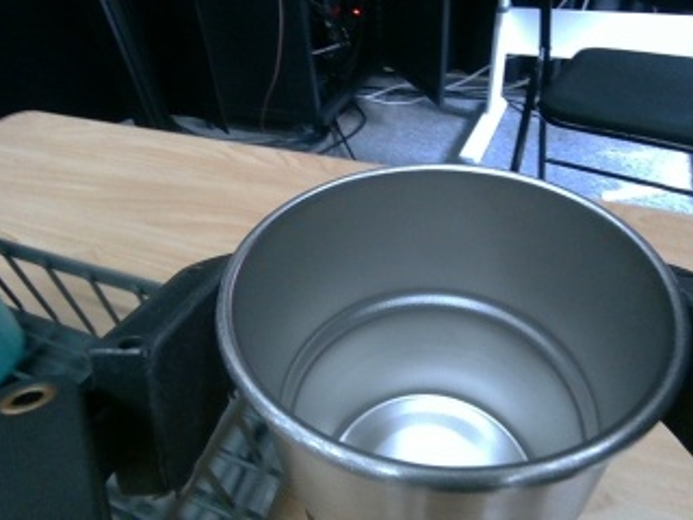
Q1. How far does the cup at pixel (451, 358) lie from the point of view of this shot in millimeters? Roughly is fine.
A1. about 128 mm

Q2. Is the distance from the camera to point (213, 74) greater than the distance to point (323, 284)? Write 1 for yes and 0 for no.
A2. 1

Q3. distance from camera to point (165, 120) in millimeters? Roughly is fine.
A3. about 1612 mm

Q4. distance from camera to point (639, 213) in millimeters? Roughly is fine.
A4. about 365 mm

